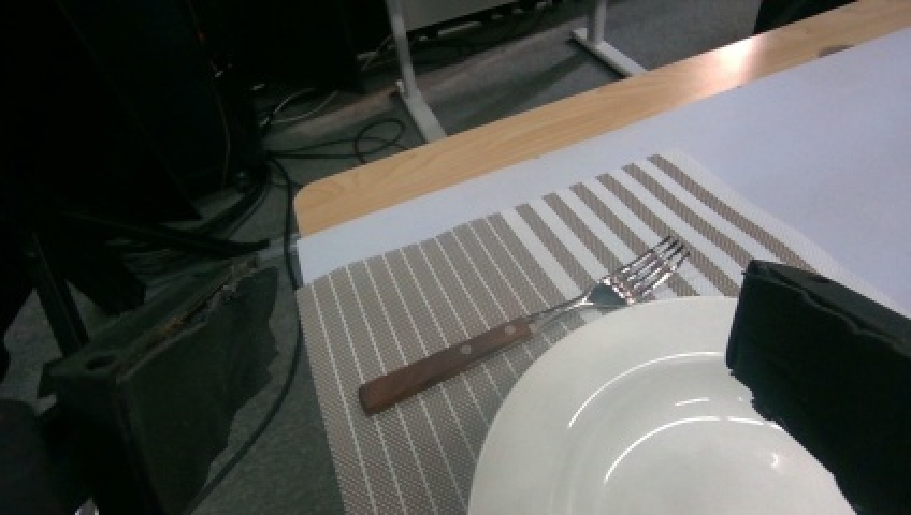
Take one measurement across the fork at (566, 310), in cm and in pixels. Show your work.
Real size ≈ 21.2 cm
Endpoints: (365, 409), (686, 253)
Size in pixels = √((686 − 365)² + (409 − 253)²) = 357 px
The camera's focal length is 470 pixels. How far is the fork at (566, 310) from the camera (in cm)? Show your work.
Depth = focal length × real size / size in pixels = 470 × 21.2 / 357 = 27.9 cm
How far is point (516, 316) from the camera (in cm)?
27.4
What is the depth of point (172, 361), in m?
0.061
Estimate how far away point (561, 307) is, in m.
0.272
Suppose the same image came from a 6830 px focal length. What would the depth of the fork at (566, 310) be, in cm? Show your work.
Depth = focal length × real size / size in pixels = 6830 × 21.2 / 357 = 405.6 cm
